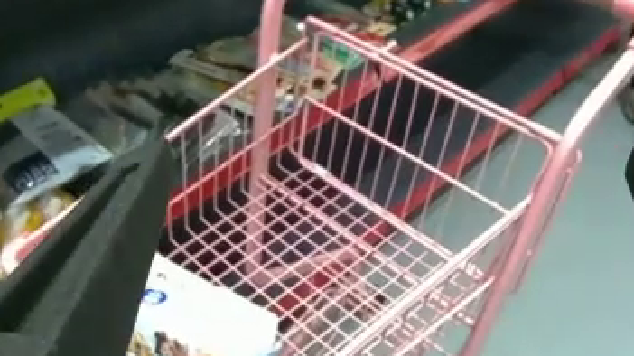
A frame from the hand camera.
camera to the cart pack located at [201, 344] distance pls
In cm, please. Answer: It's about 52.0 cm away.
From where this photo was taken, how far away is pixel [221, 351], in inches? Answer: About 20.3 in.
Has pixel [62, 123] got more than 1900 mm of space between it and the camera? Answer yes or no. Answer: no
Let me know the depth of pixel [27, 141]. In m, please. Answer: I'd say 0.877 m.
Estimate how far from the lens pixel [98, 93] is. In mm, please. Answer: It's about 1042 mm away.
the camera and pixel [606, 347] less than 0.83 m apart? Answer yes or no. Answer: no
